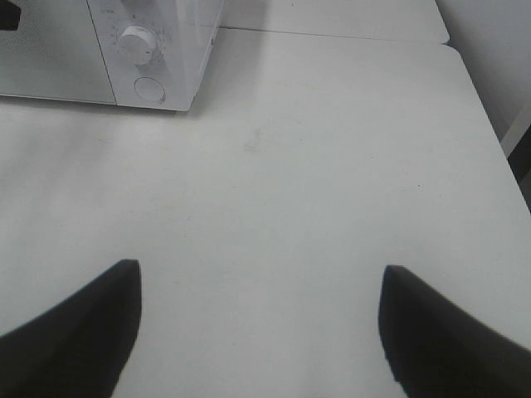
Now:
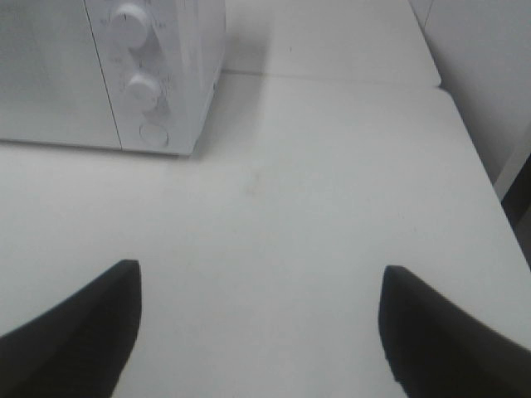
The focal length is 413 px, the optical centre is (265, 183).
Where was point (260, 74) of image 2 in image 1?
[261, 29]
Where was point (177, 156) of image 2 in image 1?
[175, 112]
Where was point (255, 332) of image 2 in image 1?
[254, 288]
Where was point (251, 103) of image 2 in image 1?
[251, 59]
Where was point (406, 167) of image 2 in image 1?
[411, 125]
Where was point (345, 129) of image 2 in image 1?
[348, 86]
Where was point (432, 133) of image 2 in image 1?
[439, 90]
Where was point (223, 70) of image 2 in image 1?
[222, 26]
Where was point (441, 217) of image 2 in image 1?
[445, 175]
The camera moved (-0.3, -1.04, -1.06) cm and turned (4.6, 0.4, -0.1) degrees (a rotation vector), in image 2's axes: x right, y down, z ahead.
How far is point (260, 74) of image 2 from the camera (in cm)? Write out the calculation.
Match in image 1: (261, 29)
Lens distortion: small
Without the rotation = (261, 29) rotated by (-4.6, -0.4, 0.1) degrees = (258, 66)
Parallax in y = 66 - 74 = -8 px, too small to triangulate
Depth by eye ≈ 72.0 cm
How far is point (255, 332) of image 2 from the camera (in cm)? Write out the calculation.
Match in image 1: (254, 288)
Lens distortion: small
Without the rotation = (254, 288) rotated by (-4.6, -0.4, 0.1) degrees = (251, 324)
Parallax in y = 324 - 332 = -8 px, too small to triangulate
Depth by eye ≈ 38.0 cm
